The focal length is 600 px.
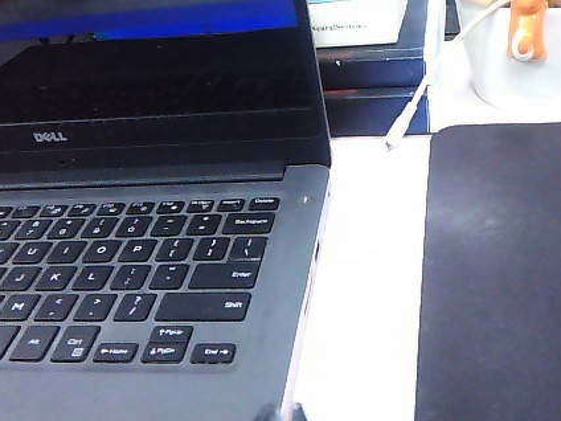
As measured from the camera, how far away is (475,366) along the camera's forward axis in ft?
0.769

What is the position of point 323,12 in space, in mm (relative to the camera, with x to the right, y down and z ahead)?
(27, -125, 374)

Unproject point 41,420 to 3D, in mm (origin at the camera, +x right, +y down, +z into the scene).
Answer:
(-88, 78, 241)

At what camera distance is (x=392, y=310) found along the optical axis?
265 mm

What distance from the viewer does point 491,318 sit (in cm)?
25.0

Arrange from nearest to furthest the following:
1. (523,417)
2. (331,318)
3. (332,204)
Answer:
(523,417) < (331,318) < (332,204)

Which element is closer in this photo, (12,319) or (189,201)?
(12,319)

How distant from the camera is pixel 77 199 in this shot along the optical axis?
0.354 metres

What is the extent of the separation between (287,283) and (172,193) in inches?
4.04

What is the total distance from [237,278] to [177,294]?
2.7cm

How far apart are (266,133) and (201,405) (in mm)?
155

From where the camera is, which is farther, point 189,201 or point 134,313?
point 189,201

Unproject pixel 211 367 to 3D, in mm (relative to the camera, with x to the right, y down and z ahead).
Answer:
(-27, 61, 244)

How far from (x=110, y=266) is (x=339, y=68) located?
178mm

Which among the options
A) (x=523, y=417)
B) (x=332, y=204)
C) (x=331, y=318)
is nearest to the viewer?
(x=523, y=417)

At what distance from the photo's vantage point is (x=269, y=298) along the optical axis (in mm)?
266

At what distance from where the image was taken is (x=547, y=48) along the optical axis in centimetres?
32.5

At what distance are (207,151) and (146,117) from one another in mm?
38

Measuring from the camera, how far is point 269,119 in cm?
32.8

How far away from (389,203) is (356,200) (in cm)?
1.9

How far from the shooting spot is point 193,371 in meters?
0.245

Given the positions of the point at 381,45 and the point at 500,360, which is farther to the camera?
the point at 381,45

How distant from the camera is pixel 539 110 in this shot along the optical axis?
14.18 inches
